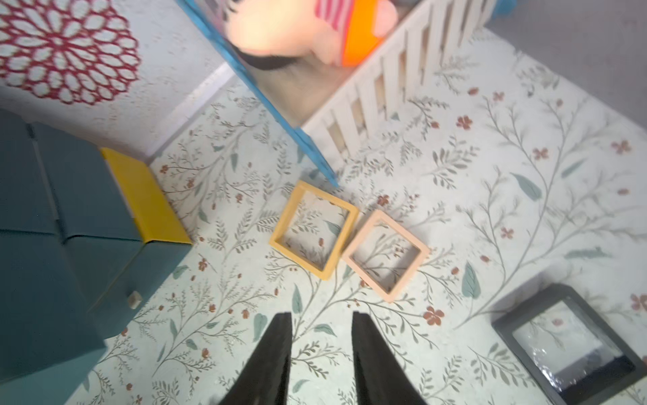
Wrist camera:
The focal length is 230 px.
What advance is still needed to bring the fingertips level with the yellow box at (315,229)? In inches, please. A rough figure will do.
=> 8 in or so.
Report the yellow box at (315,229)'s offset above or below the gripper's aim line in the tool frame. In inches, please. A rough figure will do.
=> Move the gripper 3 in down.
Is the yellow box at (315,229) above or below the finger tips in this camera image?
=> In the camera image, the yellow box at (315,229) is above the finger tips.
